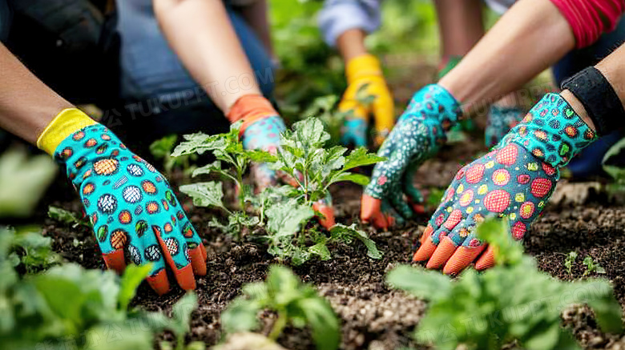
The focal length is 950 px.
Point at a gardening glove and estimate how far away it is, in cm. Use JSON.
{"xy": [504, 185], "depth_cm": 104.9}
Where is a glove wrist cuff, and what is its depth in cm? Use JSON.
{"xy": [552, 131], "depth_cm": 106.2}
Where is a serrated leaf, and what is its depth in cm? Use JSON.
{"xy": [287, 218], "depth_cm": 98.1}
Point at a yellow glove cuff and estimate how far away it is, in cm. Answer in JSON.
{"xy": [62, 129], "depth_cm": 105.1}
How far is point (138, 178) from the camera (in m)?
1.021
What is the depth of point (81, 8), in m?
1.329
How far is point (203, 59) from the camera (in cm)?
128.4
